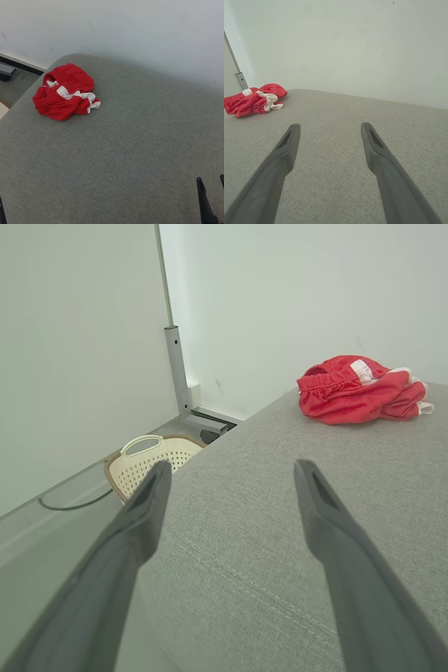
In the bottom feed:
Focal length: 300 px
Longest side of the red garment near [360, 390] — how long (millimeters)? A rough figure will do. Answer: 149 mm
distance from camera to the red garment near [360, 390] (millimeters)? A rough figure will do. Answer: 360 mm
